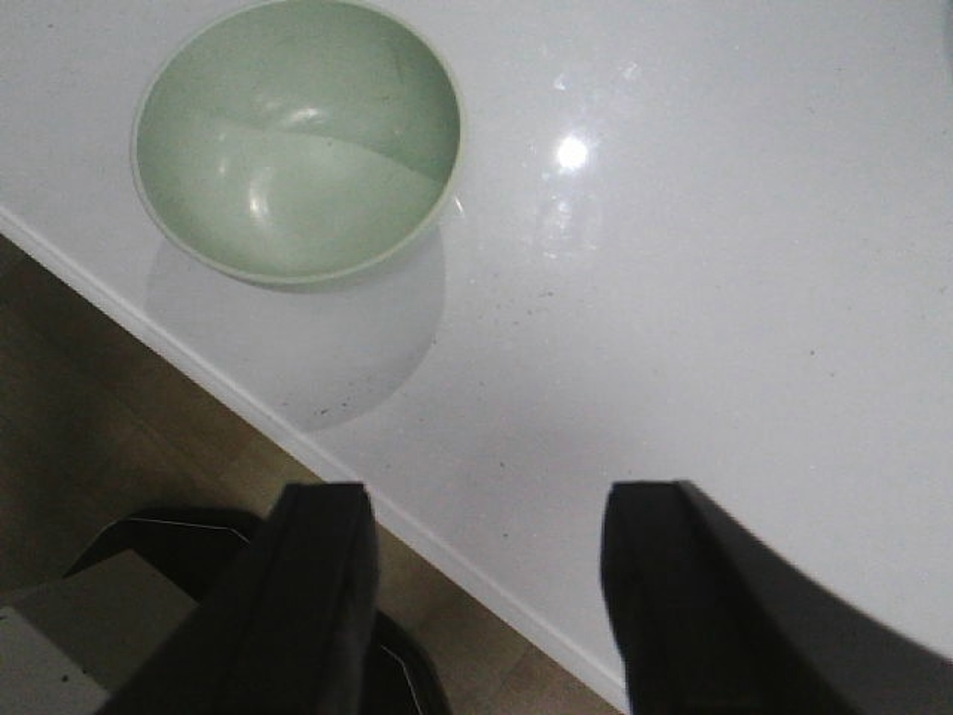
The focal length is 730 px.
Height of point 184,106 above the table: 46 millimetres
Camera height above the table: 313 millimetres
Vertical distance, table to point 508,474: 0 millimetres
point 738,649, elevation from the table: 227 millimetres
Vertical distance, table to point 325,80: 22 millimetres
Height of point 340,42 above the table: 41 millimetres
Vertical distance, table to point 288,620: 225 millimetres
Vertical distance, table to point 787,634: 232 millimetres
